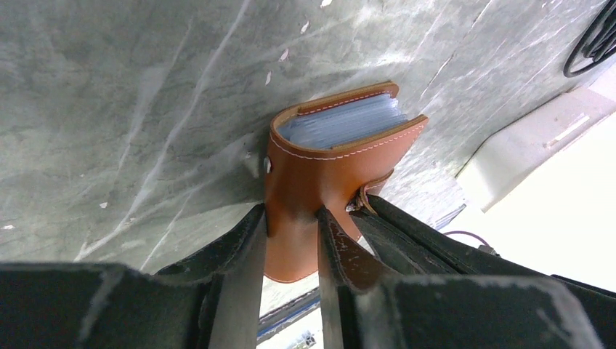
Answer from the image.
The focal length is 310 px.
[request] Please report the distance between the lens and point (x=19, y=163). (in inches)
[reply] 3 inches.
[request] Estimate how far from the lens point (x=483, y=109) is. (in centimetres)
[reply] 27 centimetres.
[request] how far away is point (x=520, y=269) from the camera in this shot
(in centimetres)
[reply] 13 centimetres.
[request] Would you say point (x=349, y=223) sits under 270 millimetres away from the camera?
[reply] Yes.
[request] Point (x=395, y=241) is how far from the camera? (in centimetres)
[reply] 14 centimetres.
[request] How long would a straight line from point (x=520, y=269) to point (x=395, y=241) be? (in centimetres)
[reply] 5 centimetres.
